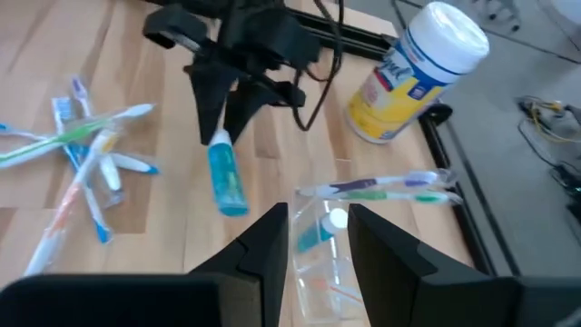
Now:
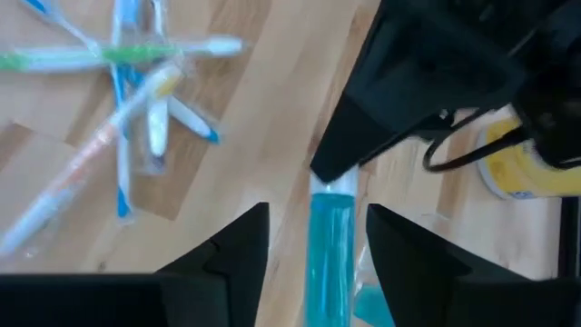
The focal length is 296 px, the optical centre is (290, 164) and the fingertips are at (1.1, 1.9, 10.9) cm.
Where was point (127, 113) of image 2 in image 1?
[85, 170]
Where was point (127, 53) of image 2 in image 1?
[71, 133]
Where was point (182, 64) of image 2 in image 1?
[113, 128]
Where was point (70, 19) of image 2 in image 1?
[21, 129]
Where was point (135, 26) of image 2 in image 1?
[72, 117]
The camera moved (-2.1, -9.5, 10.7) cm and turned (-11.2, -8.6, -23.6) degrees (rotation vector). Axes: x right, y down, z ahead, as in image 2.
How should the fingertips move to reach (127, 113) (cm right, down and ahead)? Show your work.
In image 1: (85, 170)
Lens distortion: small
Corrected for the turn = (85, 170) rotated by (11.2, 8.6, 23.6) degrees = (162, 44)
Parallax in y = 44 - 113 = -69 px
Pixels from centre = 44 - 164 = -120 px
Depth = (focal length * move down - pixels from centre * move ahead) / parallax = (296 * (-9.5) - (-120) * 10.7) / (-69) = (-2812 - (-1284)) / (-69) = -1528 / (-69) = 22.1 cm
Right of the camera = (x - centre x) * depth / focal length = (127 - 290) * 22.1 / 296 = -12.2 cm
Down from the camera = (y - centre y) * depth / focal length = (113 - 164) * 22.1 / 296 = -3.8 cm
Offset = (right, down, depth) - fingertips = (-12.2, -3.8, 22.1) - (1.1, 1.9, 10.9) = (-13.3, -5.7, 11.2) cm
If I closed now, would that point be between the fingertips? no
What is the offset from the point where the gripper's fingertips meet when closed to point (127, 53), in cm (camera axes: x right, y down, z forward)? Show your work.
In image 1: (71, 133)
Lens distortion: small
Corrected for the turn = (71, 133) rotated by (11.2, 8.6, 23.6) degrees = (161, 4)
Parallax in y = 4 - 53 = -49 px
Pixels from centre = 4 - 164 = -160 px
Depth = (focal length * move down - pixels from centre * move ahead) / parallax = (296 * (-9.5) - (-160) * 10.7) / (-49) = (-2812 - (-1712)) / (-49) = -1100 / (-49) = 22.4 cm
Right of the camera ≈ -12.5 cm
Down from the camera ≈ -8.5 cm
Offset = (right, down, depth) - fingertips = (-12.5, -8.5, 22.4) - (1.1, 1.9, 10.9) = (-13.6, -10.4, 11.5) cm
If I closed now, would that point be between the fingertips? no
